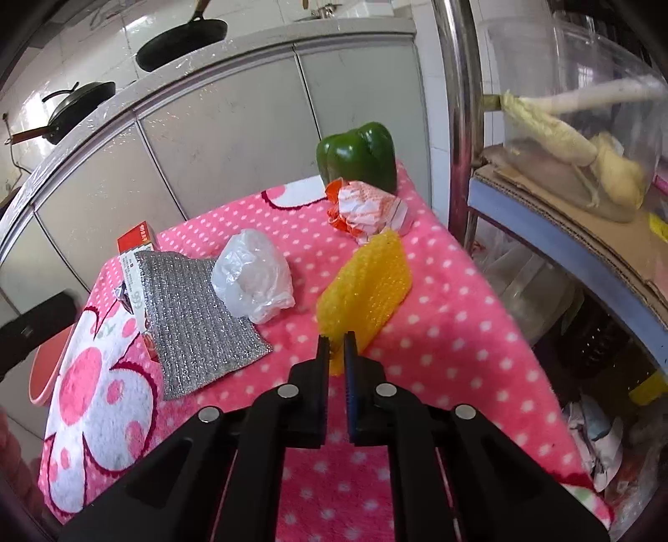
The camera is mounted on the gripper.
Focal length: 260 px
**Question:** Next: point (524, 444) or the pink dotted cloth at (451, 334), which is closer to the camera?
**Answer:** point (524, 444)

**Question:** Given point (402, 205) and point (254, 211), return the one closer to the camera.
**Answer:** point (402, 205)

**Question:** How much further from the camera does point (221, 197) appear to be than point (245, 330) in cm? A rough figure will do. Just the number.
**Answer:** 39

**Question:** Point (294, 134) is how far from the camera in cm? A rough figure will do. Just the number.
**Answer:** 55

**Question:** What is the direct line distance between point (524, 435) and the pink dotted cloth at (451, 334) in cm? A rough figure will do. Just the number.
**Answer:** 8

